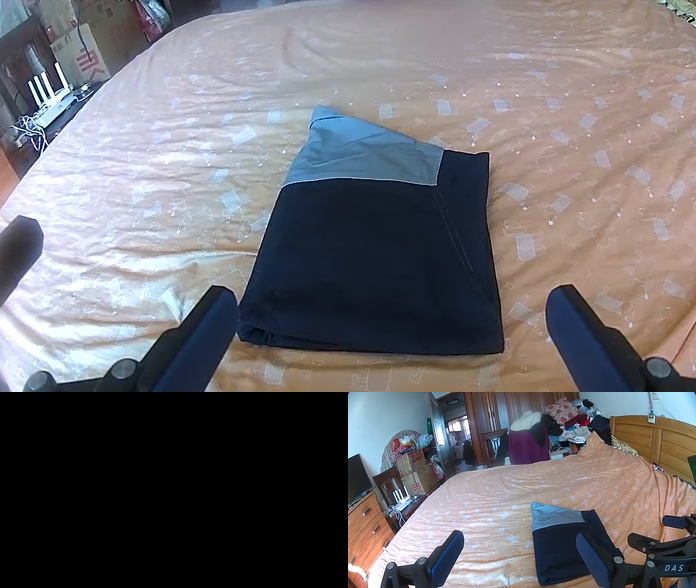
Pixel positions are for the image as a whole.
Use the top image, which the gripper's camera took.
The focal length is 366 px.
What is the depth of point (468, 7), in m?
1.009
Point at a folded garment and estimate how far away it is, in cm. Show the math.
Pixel: (377, 254)
Opposite edges: (267, 225), (491, 241)
Size in pixels = √((491 − 267)² + (241 − 225)²) = 225 px
Real size ≈ 26.1 cm
Distance = focal length × real size / size in pixels = 366 × 26.1 / 225 = 42.5 cm
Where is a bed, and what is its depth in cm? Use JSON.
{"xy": [601, 147], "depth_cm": 48.9}
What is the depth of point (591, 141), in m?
0.503
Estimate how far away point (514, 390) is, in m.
0.279
